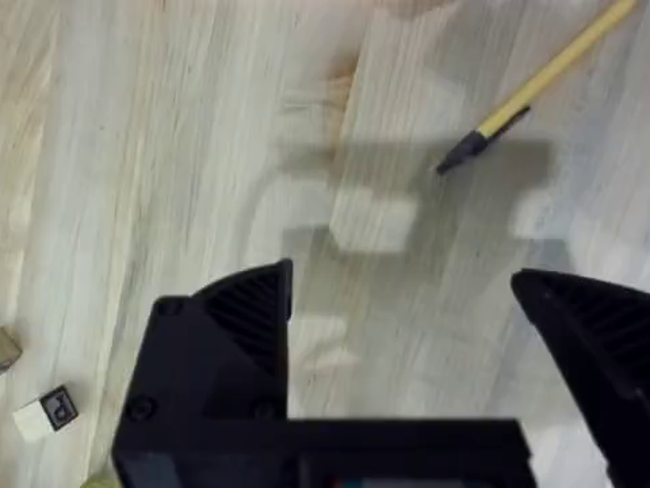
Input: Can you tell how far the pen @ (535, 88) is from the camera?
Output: Looks like 30.8 centimetres.
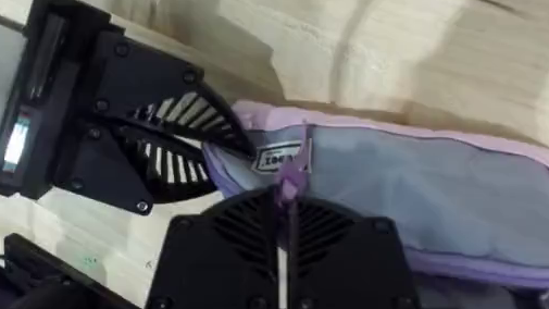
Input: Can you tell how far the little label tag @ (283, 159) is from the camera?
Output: Looks like 23.5 centimetres.
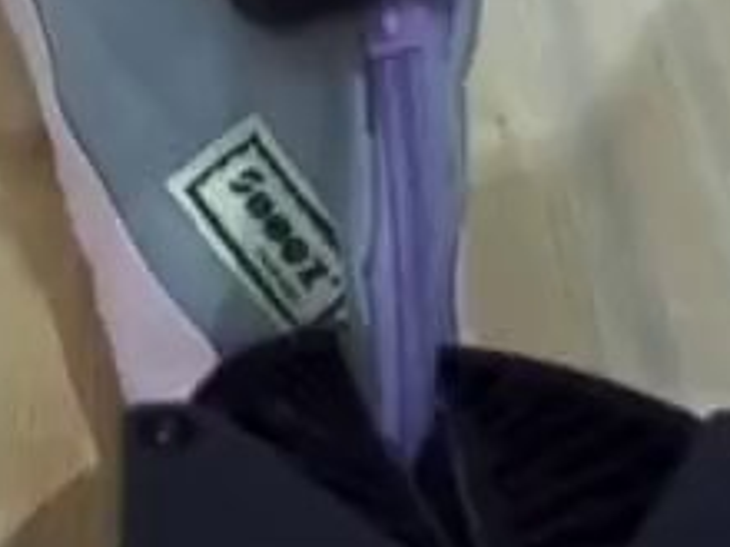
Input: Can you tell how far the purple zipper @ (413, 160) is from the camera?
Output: Looks like 18.5 centimetres.
